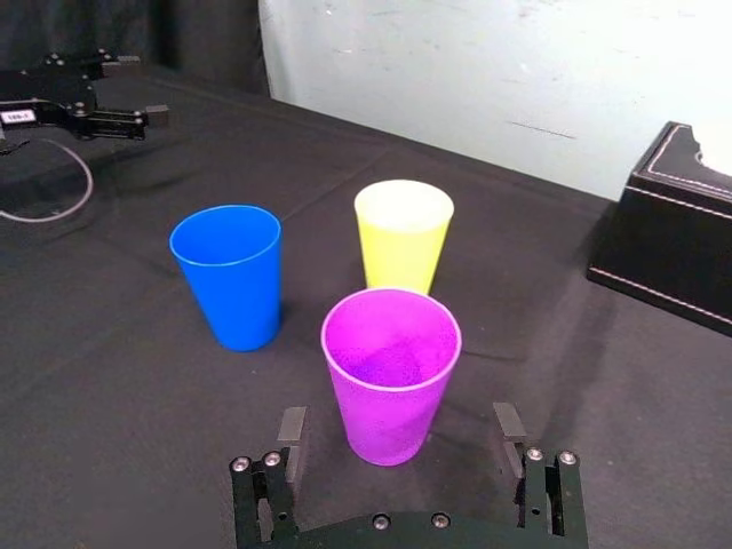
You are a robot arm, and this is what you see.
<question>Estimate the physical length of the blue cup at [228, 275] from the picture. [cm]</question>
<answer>In real life, the blue cup at [228, 275] is about 9.3 cm long.</answer>
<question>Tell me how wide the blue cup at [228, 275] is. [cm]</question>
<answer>The blue cup at [228, 275] measures 5.7 cm across.</answer>
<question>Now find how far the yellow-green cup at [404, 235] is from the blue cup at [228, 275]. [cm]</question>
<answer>Measured point to point, the blue cup at [228, 275] and the yellow-green cup at [404, 235] are 10.4 cm apart.</answer>
